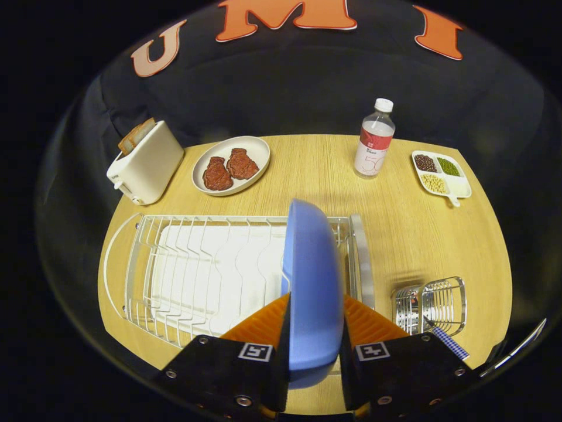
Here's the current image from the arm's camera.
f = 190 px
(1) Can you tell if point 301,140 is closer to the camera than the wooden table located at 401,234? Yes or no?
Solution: no
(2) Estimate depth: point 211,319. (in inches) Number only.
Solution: 9.7
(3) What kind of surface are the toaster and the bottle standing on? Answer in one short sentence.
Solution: They are standing on a light wood-coloured tabletop.
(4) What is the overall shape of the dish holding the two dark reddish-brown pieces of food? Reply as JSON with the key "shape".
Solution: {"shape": "oval"}
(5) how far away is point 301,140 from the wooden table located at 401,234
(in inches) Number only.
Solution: 13.0
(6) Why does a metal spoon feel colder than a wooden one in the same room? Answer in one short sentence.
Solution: Metal conducts heat away from your hand faster than wood does.
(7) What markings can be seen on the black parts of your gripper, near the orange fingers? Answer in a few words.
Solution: Black-and-white square markers
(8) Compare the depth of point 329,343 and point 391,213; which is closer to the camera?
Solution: point 329,343
